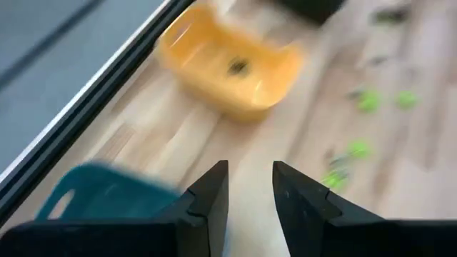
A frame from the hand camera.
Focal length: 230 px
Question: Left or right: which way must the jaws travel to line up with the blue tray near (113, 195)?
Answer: Left.

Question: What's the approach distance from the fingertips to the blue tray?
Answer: 11.2 cm.

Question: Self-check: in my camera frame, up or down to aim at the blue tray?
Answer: Down.

